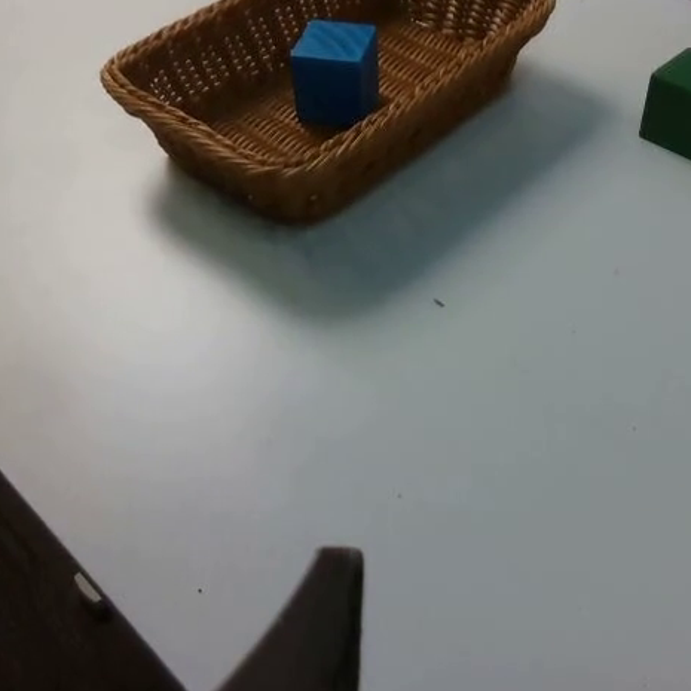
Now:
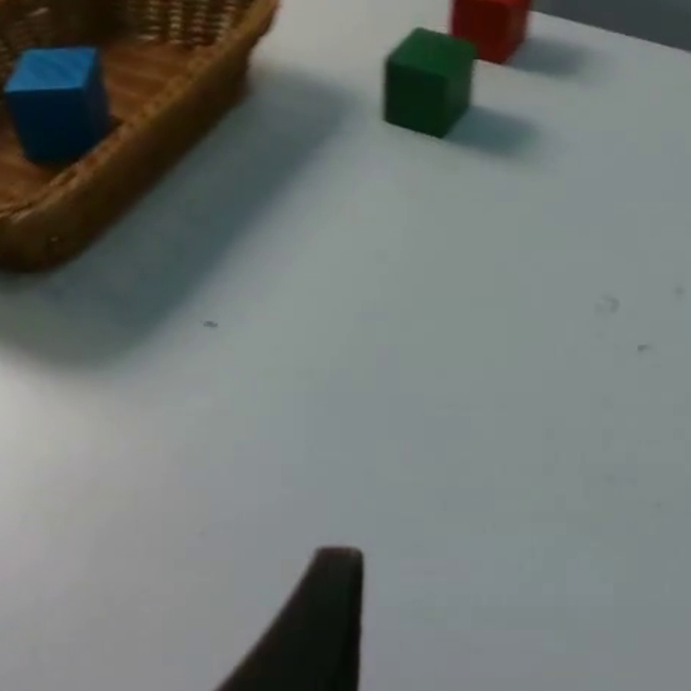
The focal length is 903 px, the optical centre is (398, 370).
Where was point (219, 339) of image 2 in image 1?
[443, 318]
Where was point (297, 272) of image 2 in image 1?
[528, 269]
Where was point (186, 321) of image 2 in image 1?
[415, 296]
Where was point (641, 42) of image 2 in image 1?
out of view
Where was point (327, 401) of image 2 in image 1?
[537, 398]
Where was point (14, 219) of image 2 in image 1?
[284, 173]
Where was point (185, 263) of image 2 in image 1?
[423, 242]
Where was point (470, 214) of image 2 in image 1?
out of view
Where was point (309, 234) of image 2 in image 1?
[546, 234]
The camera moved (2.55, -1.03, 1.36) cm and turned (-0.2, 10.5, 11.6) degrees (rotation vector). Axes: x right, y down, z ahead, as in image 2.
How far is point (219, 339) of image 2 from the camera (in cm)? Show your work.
Match in image 1: (443, 318)
Lens distortion: small
Corrected for the turn = (443, 318) rotated by (0.2, -10.5, -11.6) degrees = (266, 323)
Disparity in x = 266 − 219 = 47 px
Pixels from centre = 266 − 398 = -132 px
Depth = (focal length × move right − pixels from centre × move ahead) ÷ disparity = (903 × 2.55 − (-132) × 1.36) ÷ 47 = (2302.65 − (-179.52)) ÷ 47 = 2482.17 ÷ 47 = 52.8 cm
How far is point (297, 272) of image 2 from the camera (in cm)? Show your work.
Match in image 1: (528, 269)
Lens distortion: small
Corrected for the turn = (528, 269) rotated by (0.2, -10.5, -11.6) degrees = (340, 259)
Disparity in x = 340 − 297 = 43 px
Pixels from centre = 340 − 398 = -58 px
Depth = (focal length × move right − pixels from centre × move ahead) ÷ disparity = (903 × 2.55 − (-58) × 1.36) ÷ 43 = (2302.65 − (-78.88)) ÷ 43 = 2381.53 ÷ 43 = 55.4 cm
